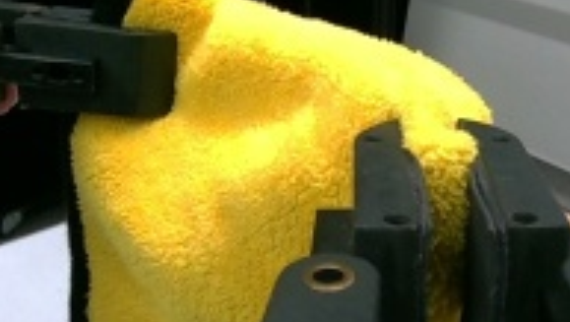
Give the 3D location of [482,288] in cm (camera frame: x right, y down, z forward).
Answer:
(2.6, 1.7, 8.2)

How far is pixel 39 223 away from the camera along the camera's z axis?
66.54 inches

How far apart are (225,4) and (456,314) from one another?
117mm

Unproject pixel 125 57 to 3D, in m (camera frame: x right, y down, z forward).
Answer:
(-0.041, -0.027, 0.176)

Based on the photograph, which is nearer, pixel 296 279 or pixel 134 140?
pixel 296 279

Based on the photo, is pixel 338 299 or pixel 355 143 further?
pixel 355 143

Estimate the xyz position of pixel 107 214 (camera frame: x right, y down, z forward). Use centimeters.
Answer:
(-4.6, 1.4, 17.8)

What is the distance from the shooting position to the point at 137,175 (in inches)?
6.95

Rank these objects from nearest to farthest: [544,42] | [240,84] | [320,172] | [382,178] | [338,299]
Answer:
[338,299] → [382,178] → [320,172] → [240,84] → [544,42]

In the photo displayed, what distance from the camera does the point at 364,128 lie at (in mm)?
125

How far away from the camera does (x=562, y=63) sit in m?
1.505

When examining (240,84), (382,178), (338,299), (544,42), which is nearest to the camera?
(338,299)

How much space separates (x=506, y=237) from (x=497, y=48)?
1689 millimetres

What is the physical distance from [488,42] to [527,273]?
1704 mm

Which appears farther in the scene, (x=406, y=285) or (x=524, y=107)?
(x=524, y=107)

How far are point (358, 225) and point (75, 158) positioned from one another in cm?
13.2

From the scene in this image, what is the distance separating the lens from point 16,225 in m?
1.658

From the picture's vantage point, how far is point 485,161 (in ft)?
0.305

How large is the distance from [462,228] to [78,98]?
124mm

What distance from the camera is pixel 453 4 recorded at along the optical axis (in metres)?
1.724

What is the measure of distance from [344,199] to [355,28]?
1536mm

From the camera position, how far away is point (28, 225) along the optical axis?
1.675m

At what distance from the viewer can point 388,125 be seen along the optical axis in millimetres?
118
